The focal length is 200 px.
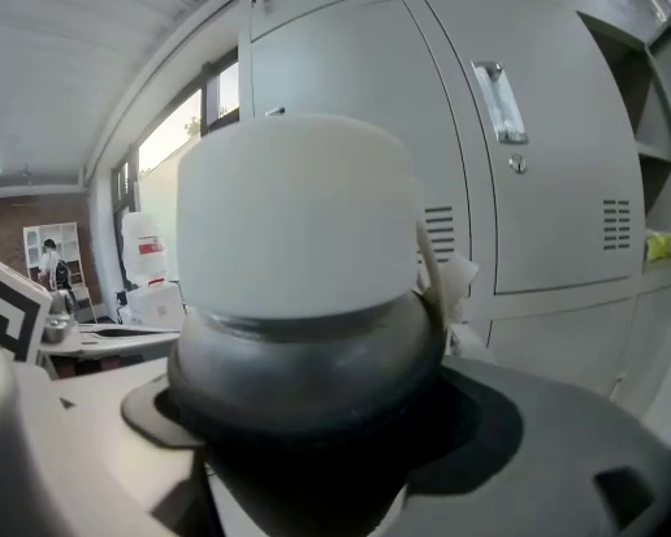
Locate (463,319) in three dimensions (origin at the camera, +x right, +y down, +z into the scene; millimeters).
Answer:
(155, 62, 216)

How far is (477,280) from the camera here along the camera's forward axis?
20.3 cm

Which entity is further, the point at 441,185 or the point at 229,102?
the point at 229,102

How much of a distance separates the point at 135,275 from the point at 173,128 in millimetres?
1386

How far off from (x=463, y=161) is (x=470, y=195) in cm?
3.7

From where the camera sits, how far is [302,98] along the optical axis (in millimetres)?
209

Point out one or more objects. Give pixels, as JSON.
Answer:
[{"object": "cup", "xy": [295, 278]}]

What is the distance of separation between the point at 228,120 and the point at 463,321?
1569 millimetres

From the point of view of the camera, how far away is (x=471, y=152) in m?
0.17

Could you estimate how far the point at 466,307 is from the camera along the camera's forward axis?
21.3cm

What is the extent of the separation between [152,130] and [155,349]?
8.323 feet

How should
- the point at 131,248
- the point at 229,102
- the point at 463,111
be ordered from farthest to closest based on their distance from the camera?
1. the point at 229,102
2. the point at 131,248
3. the point at 463,111

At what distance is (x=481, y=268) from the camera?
199 mm

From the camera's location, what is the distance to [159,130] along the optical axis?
1.21 m

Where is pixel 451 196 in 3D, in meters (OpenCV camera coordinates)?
(0.128, -0.075, 0.193)

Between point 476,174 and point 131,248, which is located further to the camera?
point 131,248

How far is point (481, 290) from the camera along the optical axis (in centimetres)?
20.4

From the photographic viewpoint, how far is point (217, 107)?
1.01 metres
